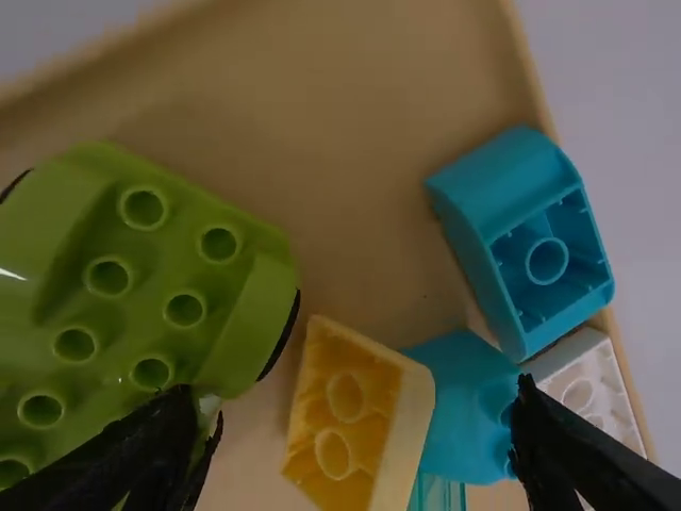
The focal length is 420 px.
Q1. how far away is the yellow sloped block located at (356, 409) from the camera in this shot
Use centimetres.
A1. 10.6 cm.

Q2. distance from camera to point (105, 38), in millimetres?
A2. 91 mm.

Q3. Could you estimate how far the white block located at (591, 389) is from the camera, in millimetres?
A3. 139 mm.

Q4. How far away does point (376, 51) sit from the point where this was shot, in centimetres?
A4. 10.7 cm.

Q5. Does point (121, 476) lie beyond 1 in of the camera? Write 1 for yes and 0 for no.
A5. 1

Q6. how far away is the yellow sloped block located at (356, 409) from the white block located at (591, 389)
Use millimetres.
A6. 86 mm.

